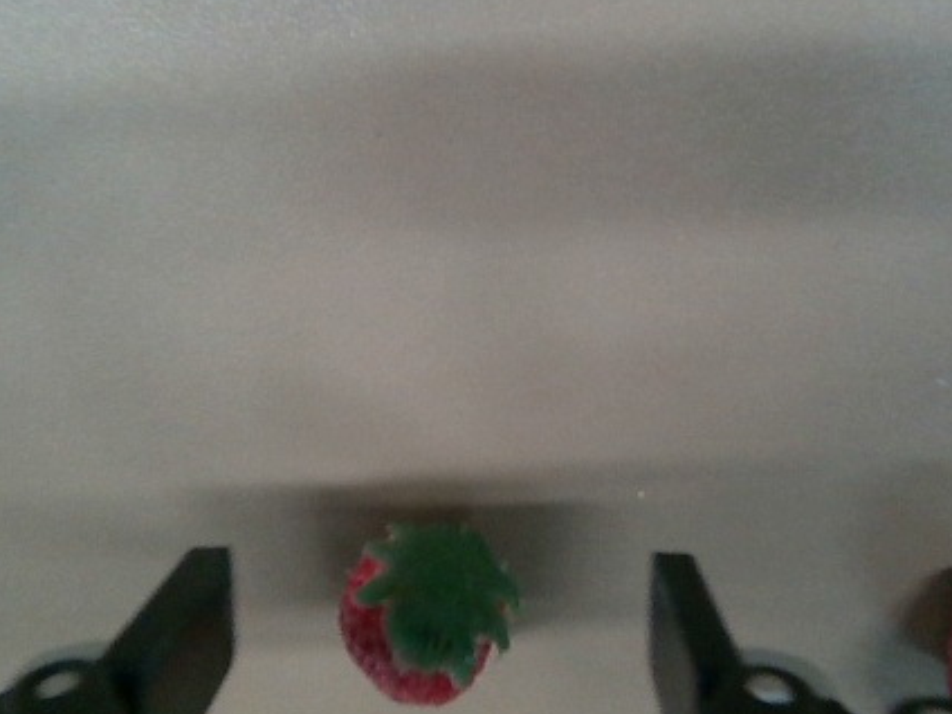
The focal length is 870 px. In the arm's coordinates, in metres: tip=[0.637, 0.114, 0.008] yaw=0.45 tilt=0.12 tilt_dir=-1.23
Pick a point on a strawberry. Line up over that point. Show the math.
Strawberry: pixel (427, 600)
Going straight down, the gripper lands at: (449, 582)
Offset right in the image ≈ -0.002 m
Offset up in the image ≈ 0.004 m
Image right, in the arm's axes = (cos(yaw), sin(yaw)) = (cos(0.45), sin(0.45)) = (0.900, 0.435)
Image up, in the arm's axes = (-sin(yaw), cos(yaw)) = (-0.435, 0.900)
Move = offset right * image right + offset up * image up = -0.002 * (0.900, 0.435) + 0.004 * (-0.435, 0.900) = (-0.004, 0.003) m
Target = tip + move = (0.637, 0.114) + (-0.004, 0.003) = (0.633, 0.117) m
Distance to move = sqrt((-0.004)^2 + 0.003^2) = 0.005 m
Lined up to begin with (within 0.02 m)? 0.005 < 0.02, so yes
